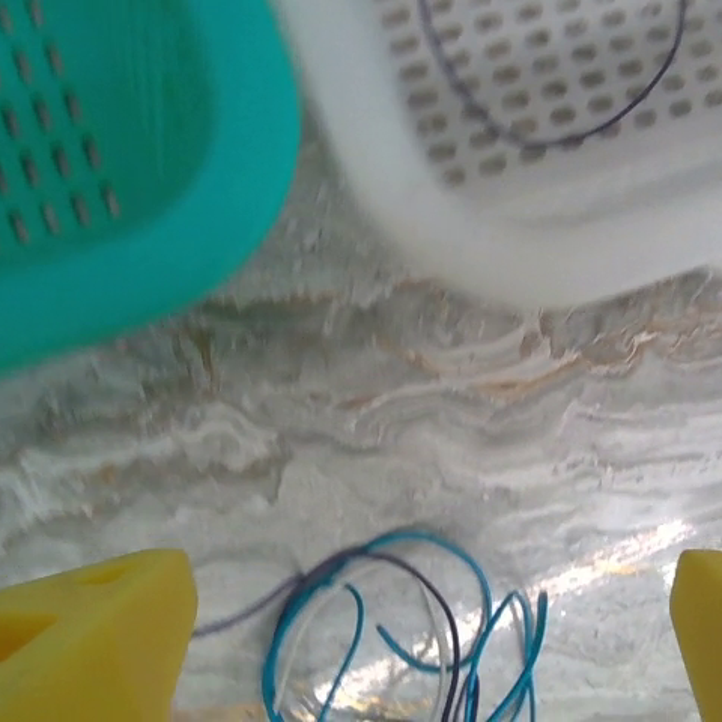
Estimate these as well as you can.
**Horizontal direction for moving the teal basket seen at [118, 136] to the white basket seen at [545, 236]? (left/right)
Answer in JSON.**
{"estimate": "right"}

**How does the white basket seen at [545, 236] compare with the teal basket seen at [118, 136] in distance from the camera? Answer farther or closer. Answer in JSON.**
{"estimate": "closer"}

